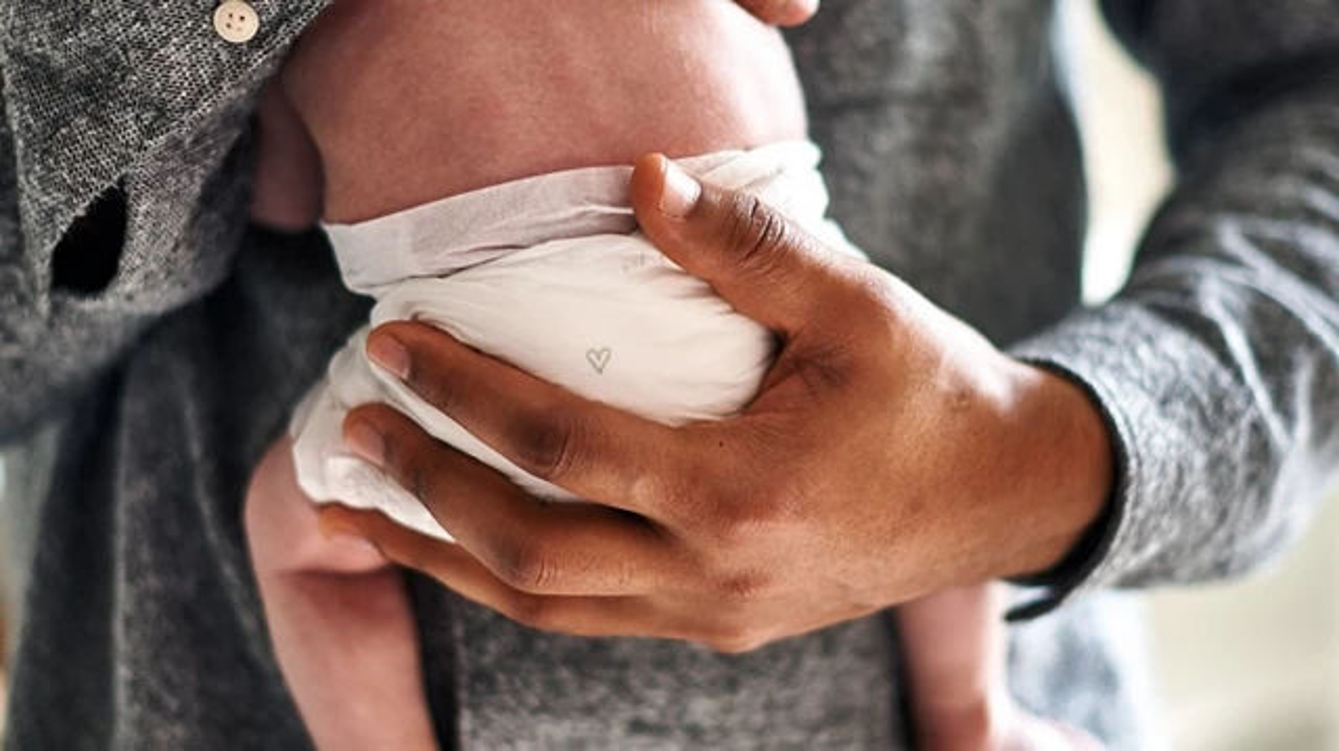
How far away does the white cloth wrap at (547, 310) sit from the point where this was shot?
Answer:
18.6 in
